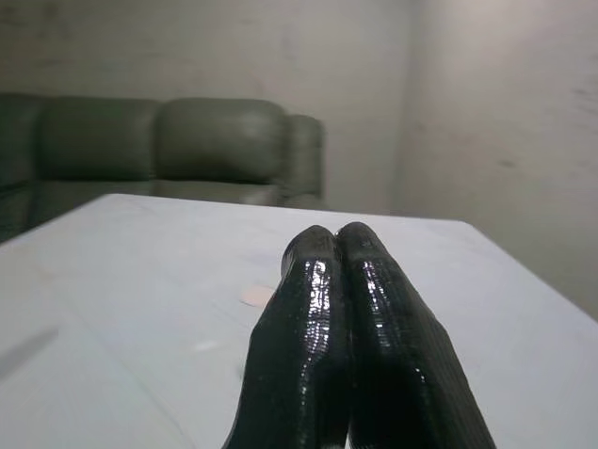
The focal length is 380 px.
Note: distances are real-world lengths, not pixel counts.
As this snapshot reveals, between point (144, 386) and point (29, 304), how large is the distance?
0.195m

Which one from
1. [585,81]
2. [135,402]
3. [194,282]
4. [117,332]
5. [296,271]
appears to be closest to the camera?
[296,271]

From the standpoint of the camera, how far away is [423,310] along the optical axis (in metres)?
0.068

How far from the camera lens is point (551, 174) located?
2.540 ft

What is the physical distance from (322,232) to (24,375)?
33.5 centimetres

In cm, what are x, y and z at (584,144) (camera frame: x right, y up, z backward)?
(55.3, 15.5, -74.6)

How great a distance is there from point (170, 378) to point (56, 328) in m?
0.142

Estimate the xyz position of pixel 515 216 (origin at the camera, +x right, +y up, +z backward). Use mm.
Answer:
(465, 18, -827)

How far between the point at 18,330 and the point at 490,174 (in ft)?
3.047

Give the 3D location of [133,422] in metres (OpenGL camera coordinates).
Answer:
(-0.117, -0.140, -0.275)

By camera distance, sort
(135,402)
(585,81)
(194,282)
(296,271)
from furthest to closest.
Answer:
(585,81) → (194,282) → (135,402) → (296,271)

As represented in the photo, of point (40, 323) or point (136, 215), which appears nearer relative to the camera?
point (40, 323)

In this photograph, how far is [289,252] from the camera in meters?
0.090

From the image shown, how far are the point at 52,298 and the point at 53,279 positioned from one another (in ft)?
0.166

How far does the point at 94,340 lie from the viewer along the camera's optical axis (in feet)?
1.173

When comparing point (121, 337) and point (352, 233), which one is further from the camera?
point (121, 337)

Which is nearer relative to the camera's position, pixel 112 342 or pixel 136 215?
pixel 112 342

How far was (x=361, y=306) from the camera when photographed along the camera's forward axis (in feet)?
0.224

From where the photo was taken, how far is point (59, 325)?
377mm

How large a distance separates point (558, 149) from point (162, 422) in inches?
33.13

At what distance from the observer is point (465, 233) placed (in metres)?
0.764

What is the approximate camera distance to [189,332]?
14.86 inches

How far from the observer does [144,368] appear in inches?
12.84
